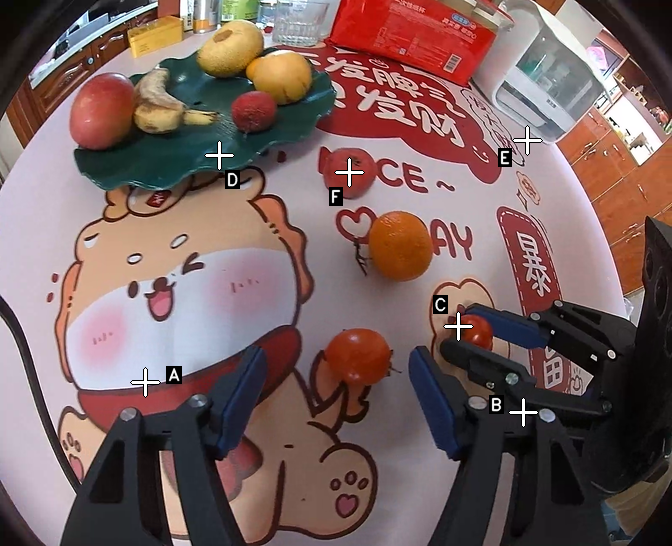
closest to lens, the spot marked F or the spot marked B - the spot marked B
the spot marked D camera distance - 14.7 centimeters
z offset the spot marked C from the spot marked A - 3.5 centimeters
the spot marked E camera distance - 36.0 centimeters
